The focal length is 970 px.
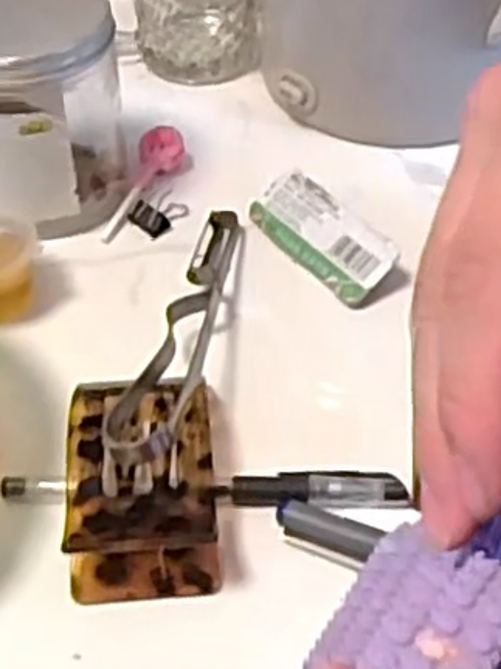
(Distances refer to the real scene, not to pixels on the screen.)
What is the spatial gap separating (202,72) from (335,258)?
179 mm

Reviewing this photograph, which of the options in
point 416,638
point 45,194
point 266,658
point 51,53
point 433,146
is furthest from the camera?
point 433,146

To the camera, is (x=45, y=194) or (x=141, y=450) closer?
(x=141, y=450)

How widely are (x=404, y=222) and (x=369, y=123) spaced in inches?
2.73

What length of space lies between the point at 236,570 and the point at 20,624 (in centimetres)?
7.4

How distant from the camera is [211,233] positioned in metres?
0.461

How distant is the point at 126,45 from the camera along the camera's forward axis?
0.570 m

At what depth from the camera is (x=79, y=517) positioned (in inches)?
12.99

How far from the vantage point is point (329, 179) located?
0.488 meters

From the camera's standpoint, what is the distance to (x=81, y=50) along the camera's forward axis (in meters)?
0.405

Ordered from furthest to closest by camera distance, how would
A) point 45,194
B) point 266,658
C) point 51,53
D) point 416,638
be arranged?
point 45,194
point 51,53
point 266,658
point 416,638

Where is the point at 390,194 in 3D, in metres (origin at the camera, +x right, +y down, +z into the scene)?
(0.070, -0.070, 0.482)

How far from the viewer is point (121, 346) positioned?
414 millimetres

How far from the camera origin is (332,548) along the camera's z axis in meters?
0.343

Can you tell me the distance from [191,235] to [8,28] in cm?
12.6

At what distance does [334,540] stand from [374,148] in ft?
0.779

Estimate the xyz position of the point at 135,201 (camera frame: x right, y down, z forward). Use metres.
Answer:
(-0.056, -0.066, 0.469)

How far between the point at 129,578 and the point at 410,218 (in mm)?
229

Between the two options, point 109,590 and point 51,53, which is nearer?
point 109,590

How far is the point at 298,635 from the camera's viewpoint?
32.7 centimetres

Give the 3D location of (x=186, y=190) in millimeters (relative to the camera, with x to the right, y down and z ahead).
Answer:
(-32, -73, 486)

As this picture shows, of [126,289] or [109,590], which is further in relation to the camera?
[126,289]

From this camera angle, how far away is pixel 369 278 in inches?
16.70
